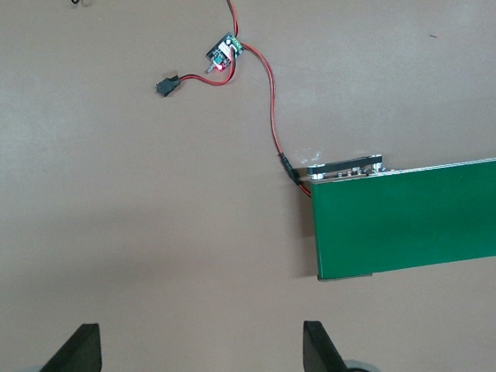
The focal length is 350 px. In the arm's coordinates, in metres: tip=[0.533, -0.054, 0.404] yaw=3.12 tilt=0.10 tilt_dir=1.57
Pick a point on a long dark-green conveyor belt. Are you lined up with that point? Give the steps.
Long dark-green conveyor belt: at (410, 218)
Spot straight below the gripper: (218, 190)
Gap right in the picture ≈ 0.286 m
Gap up in the picture ≈ -0.036 m
Picture right, in the arm's axes = (cos(yaw), sin(yaw)) = (cos(3.12), sin(3.12)) = (-1.000, 0.022)
Picture up, in the arm's axes = (-sin(yaw), cos(yaw)) = (-0.022, -1.000)
Move = gap right * picture right + gap up * picture up = 0.286 * (-1.000, 0.022) + (-0.036) * (-0.022, -1.000) = (-0.285, 0.042) m
New position = tip + move = (0.533, -0.054) + (-0.285, 0.042) = (0.248, -0.012) m
Length of the move = sqrt((-0.285)^2 + 0.042^2) = 0.288 m
Lined up (within 0.02 m)? 0.288 >= 0.02, so no
